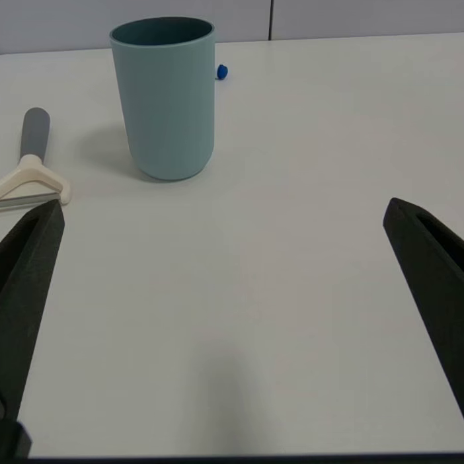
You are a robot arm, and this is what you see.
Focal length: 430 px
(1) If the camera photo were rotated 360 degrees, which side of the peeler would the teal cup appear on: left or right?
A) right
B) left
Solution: A)
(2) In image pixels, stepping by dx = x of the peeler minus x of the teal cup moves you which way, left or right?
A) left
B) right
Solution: A)
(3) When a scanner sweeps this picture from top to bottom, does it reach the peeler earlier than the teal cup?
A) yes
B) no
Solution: B)
